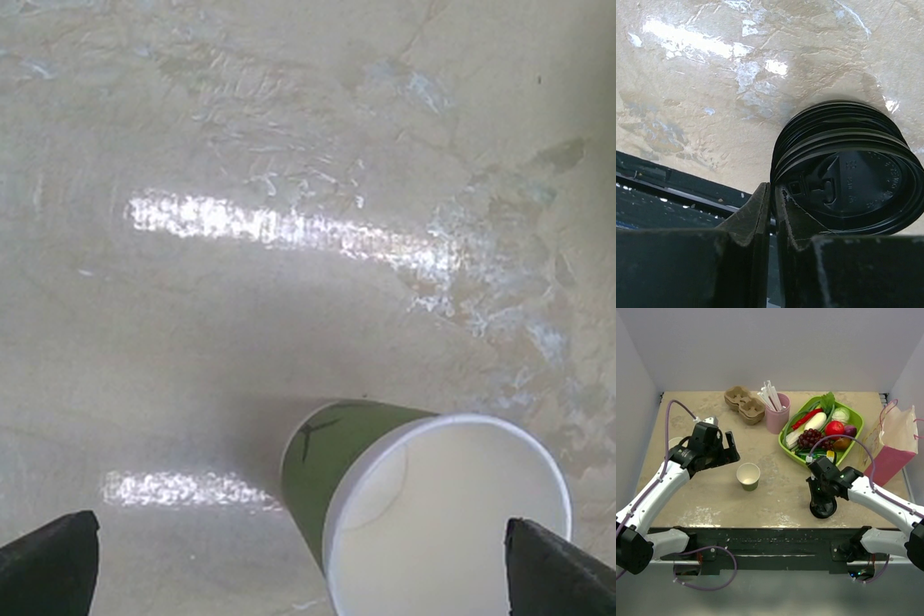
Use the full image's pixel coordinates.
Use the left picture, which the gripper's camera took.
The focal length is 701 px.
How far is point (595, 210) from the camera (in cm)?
34.7
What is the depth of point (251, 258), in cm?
29.6
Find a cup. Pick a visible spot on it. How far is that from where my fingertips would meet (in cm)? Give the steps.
Where the fingertips would meet: at (298, 529), depth ≈ 14.8 cm
Cup: at (425, 534), depth ≈ 31.1 cm
Forward = object depth − fingertip depth = 31.1 − 14.8 = 16.3 cm
Right of the fingertips ≈ 4.7 cm
Down from the fingertips ≈ 2.9 cm
Straight-line distance = √(forward² + right² + down²) = √(16.3² + 4.7² + 2.9²) = 17.2 cm
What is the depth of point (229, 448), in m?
0.309
